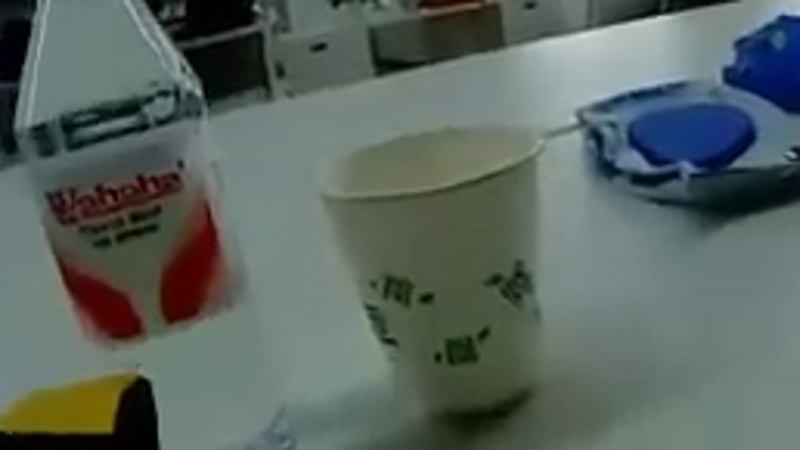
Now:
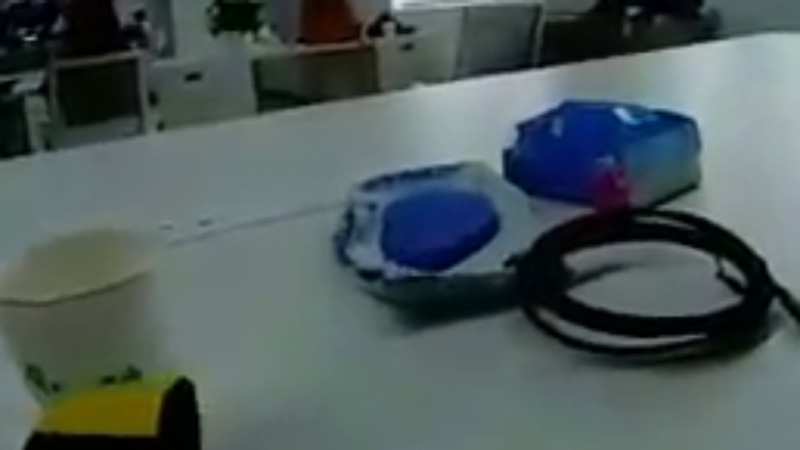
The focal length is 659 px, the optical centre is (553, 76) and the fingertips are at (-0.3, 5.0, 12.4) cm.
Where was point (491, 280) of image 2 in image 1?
[779, 172]
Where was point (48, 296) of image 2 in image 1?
[426, 187]
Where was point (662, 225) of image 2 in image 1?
out of view
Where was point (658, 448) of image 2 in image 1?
out of view
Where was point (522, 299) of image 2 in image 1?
out of view
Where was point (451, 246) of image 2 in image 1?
[723, 148]
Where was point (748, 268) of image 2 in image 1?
out of view
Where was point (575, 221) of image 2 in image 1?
out of view
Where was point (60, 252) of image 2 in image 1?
[401, 149]
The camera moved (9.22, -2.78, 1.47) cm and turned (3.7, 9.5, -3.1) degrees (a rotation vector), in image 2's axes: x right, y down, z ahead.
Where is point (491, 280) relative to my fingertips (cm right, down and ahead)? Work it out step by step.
Match in image 1: (779, 172)
Lens distortion: too large to triangulate
Depth by eye ~ 34.0 cm
Right of the camera ~ -3.4 cm
Down from the camera ~ 10.9 cm
From the fingertips = (right, down, depth) - fingertips = (-3.4, 10.9, 34.0) - (-0.3, 5.0, 12.4) = (-3.1, 5.9, 21.6) cm
Between the fingers? no
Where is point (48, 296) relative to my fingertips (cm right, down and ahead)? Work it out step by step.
Match in image 1: (426, 187)
Lens distortion: too large to triangulate
Depth by eye ~ 15.2 cm
Right of the camera ~ -15.9 cm
Down from the camera ~ 6.9 cm
From the fingertips = (right, down, depth) - fingertips = (-15.9, 6.9, 15.2) - (-0.3, 5.0, 12.4) = (-15.6, 1.9, 2.8) cm
Between the fingers? no
